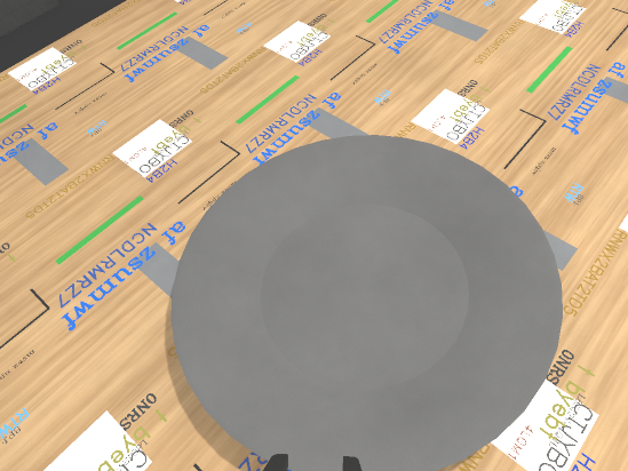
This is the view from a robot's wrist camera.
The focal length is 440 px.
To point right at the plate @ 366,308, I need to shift 18 millimetres to the right and 7 millimetres up.
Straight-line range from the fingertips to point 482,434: 99 millimetres.
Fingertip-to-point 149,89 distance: 353 millimetres.
